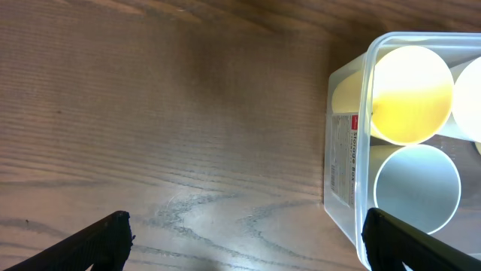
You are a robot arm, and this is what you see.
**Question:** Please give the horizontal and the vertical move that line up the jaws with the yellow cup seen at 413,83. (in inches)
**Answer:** Right: 6.0 inches, then up: 0.7 inches.

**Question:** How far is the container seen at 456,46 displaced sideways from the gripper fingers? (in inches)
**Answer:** Right: 6.6 inches.

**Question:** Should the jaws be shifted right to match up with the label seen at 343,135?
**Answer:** Yes.

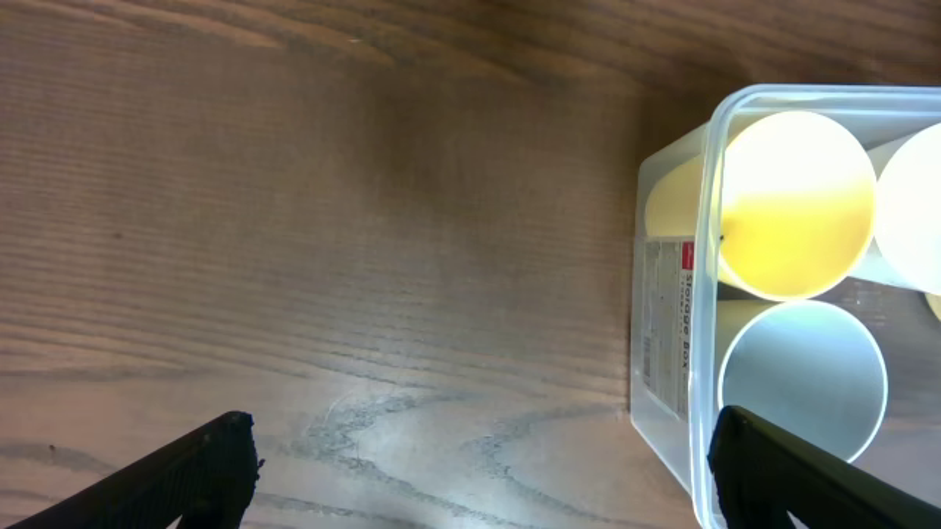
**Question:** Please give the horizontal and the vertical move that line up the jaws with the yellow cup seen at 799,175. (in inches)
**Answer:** Right: 5.9 inches, then up: 0.5 inches.

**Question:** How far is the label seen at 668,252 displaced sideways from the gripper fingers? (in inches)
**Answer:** Right: 3.7 inches.

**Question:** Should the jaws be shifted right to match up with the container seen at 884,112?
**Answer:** Yes.

